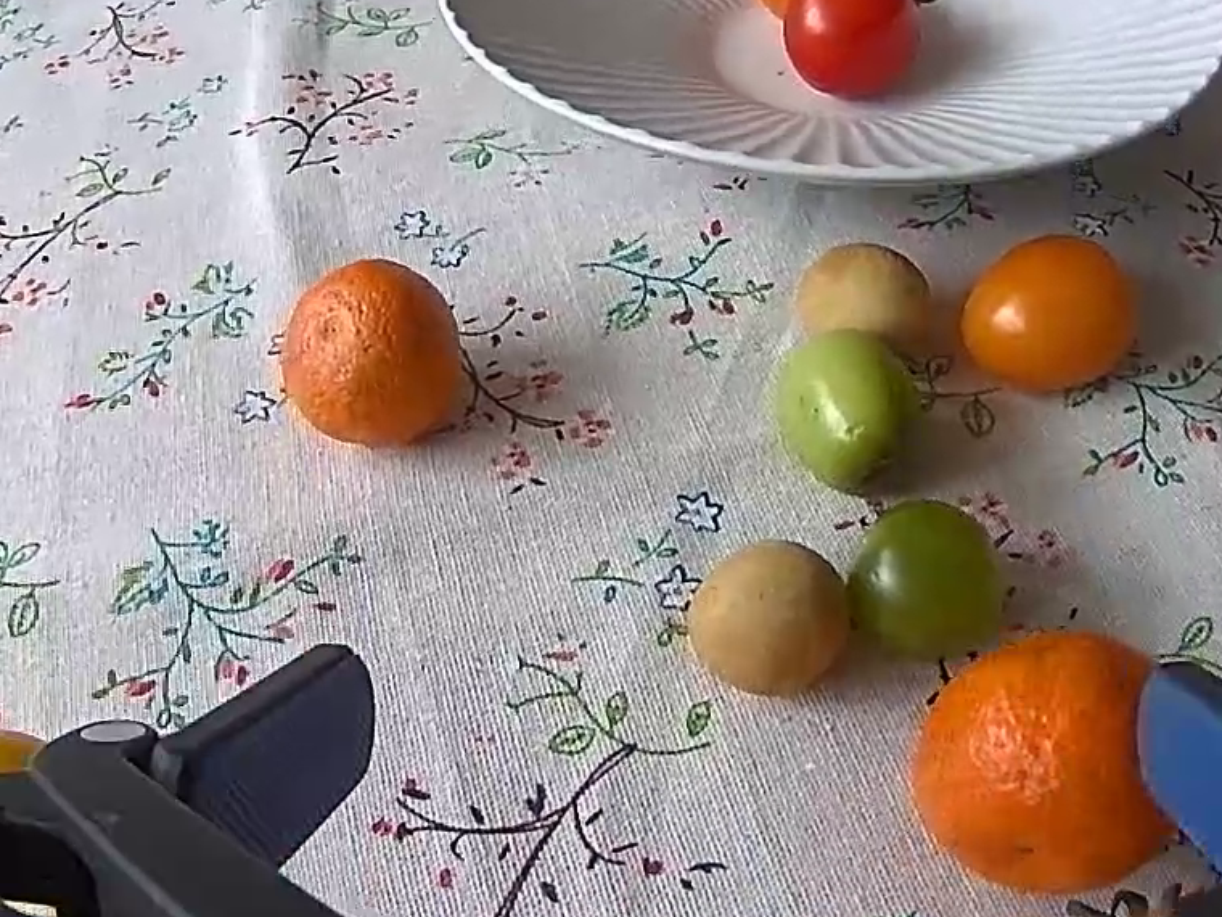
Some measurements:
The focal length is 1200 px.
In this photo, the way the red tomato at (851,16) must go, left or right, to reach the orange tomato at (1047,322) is right.
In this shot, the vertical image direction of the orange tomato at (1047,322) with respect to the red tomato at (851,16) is down.
